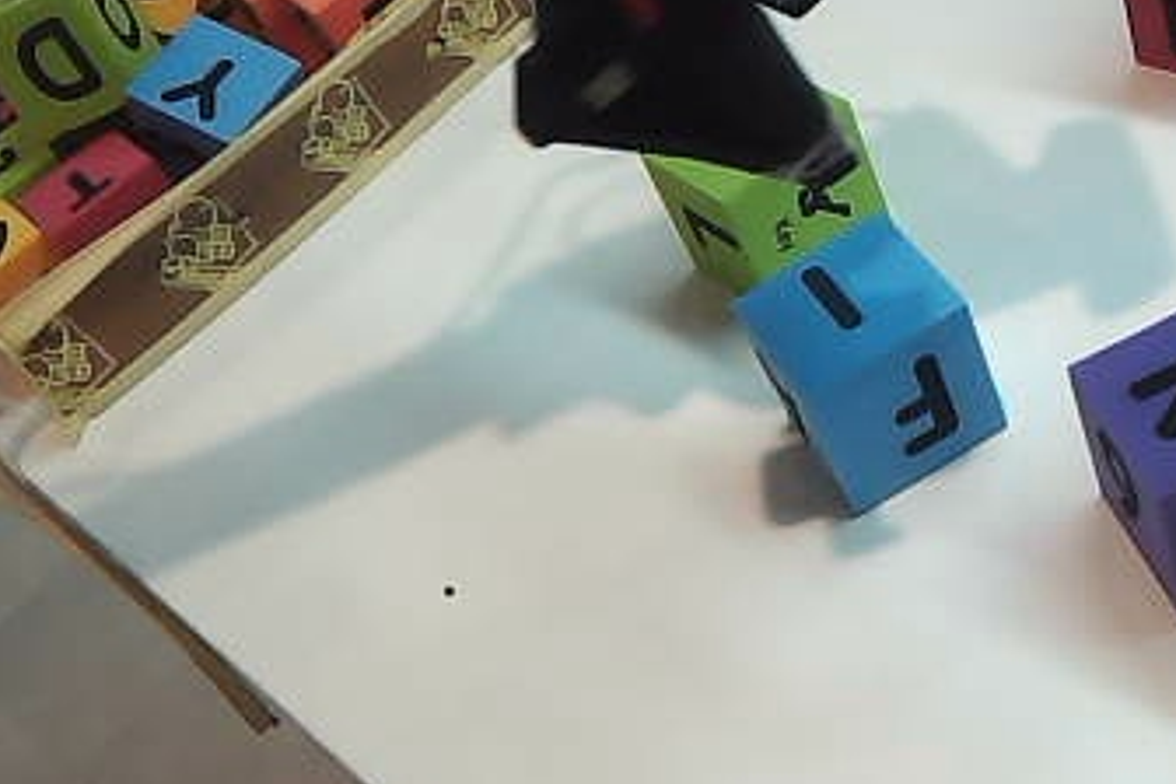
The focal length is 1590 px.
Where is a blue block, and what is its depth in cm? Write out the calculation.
Pixel: (862, 334)
Edge pixels: (816, 254), (942, 464)
Span in the image = sqrt((942 - 816)^2 + (464 - 254)^2) = 245 px
Real span ≈ 6.8 cm
Distance from the camera = focal length * real span / span in the image = 1590 * 6.8 / 245 = 44.1 cm
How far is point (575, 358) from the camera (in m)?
0.542
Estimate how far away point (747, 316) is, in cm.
44.1
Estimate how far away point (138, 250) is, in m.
0.617
